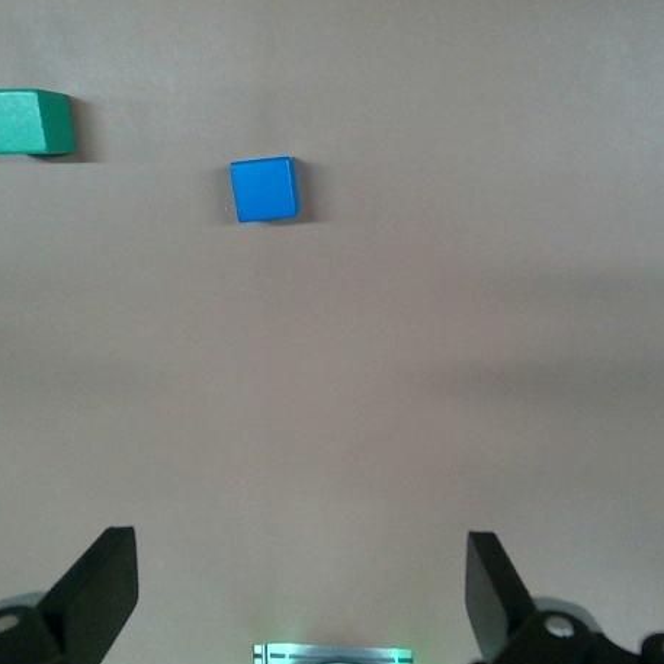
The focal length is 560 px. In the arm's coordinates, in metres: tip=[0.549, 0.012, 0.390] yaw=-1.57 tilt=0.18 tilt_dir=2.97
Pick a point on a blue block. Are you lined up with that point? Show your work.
Blue block: pixel (262, 183)
Where the gripper would land: (341, 283)
Offset right in the image ≈ -0.064 m
Offset up in the image ≈ 0.095 m
Image right, in the arm's axes = (cos(yaw), sin(yaw)) = (cos(-1.57), sin(-1.57)) = (0.001, -1.000)
Image up, in the arm's axes = (-sin(yaw), cos(yaw)) = (1.000, 0.001)
Move = offset right × image right + offset up × image up = -0.064 × (0.001, -1.000) + 0.095 × (1.000, 0.001) = (0.095, 0.064) m
New position = tip + move = (0.549, 0.012) + (0.095, 0.064) = (0.644, 0.076) m
Distance to move = √(0.095² + 0.064²) = 0.115 m
Lined up (within 0.02 m)? 0.115 ≥ 0.02, so no
